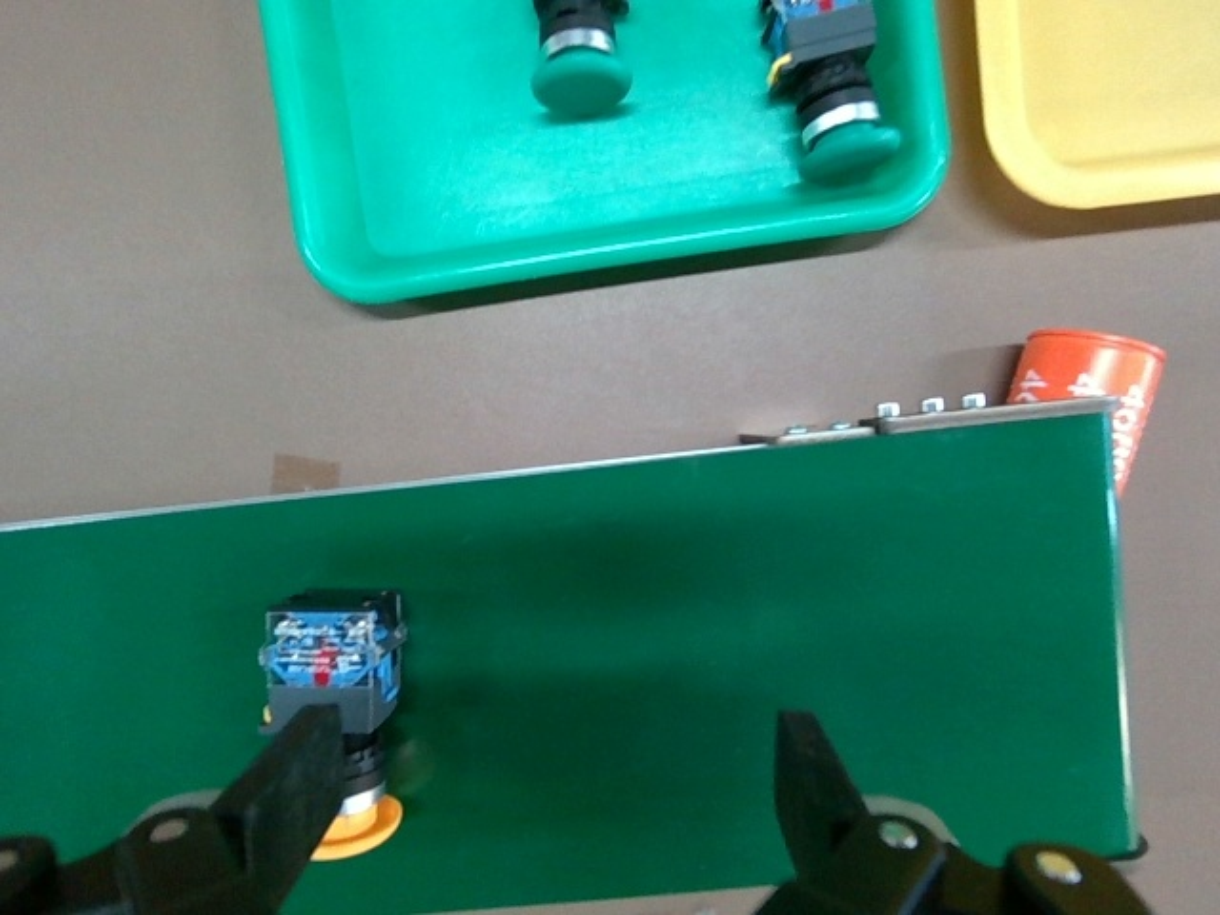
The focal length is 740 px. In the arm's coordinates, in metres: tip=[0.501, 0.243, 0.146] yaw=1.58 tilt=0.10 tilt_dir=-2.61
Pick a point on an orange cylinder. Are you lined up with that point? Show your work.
Orange cylinder: at (1064, 363)
Where the gripper would land: (592, 632)
Error right in the picture ≈ 0.174 m
Error up in the picture ≈ 0.089 m
Picture right, in the arm's axes = (cos(yaw), sin(yaw)) = (cos(1.58), sin(1.58)) = (-0.009, 1.000)
Picture up, in the arm's axes = (-sin(yaw), cos(yaw)) = (-1.000, -0.009)
Move = error right · picture right + error up · picture up = 0.174 · (-0.009, 1.000) + 0.089 · (-1.000, -0.009) = (-0.091, 0.173) m
New position = tip + move = (0.501, 0.243) + (-0.091, 0.173) = (0.410, 0.416) m
Distance to move = √((-0.091)² + 0.173²) = 0.195 m
Lined up (within 0.02 m)? 0.195 ≥ 0.02, so no
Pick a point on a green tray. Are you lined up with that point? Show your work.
Green tray: at (433, 182)
Where the gripper would land: (592, 632)
Error right in the picture ≈ -0.067 m
Error up in the picture ≈ 0.172 m
Picture right, in the arm's axes = (cos(yaw), sin(yaw)) = (cos(1.58), sin(1.58)) = (-0.009, 1.000)
Picture up, in the arm's axes = (-sin(yaw), cos(yaw)) = (-1.000, -0.009)
Move = error right · picture right + error up · picture up = -0.067 · (-0.009, 1.000) + 0.172 · (-1.000, -0.009) = (-0.171, -0.069) m
New position = tip + move = (0.501, 0.243) + (-0.171, -0.069) = (0.330, 0.174) m
Distance to move = √((-0.171)² + (-0.069)²) = 0.184 m
Lined up (within 0.02 m)? 0.184 ≥ 0.02, so no
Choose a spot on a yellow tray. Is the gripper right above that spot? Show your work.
Yellow tray: at (1098, 86)
Where the gripper would land: (592, 632)
Error right in the picture ≈ 0.202 m
Error up in the picture ≈ 0.202 m
Picture right, in the arm's axes = (cos(yaw), sin(yaw)) = (cos(1.58), sin(1.58)) = (-0.009, 1.000)
Picture up, in the arm's axes = (-sin(yaw), cos(yaw)) = (-1.000, -0.009)
Move = error right · picture right + error up · picture up = 0.202 · (-0.009, 1.000) + 0.202 · (-1.000, -0.009) = (-0.204, 0.200) m
New position = tip + move = (0.501, 0.243) + (-0.204, 0.200) = (0.297, 0.443) m
Distance to move = √((-0.204)² + 0.200²) = 0.286 m
Lined up (within 0.02 m)? 0.286 ≥ 0.02, so no
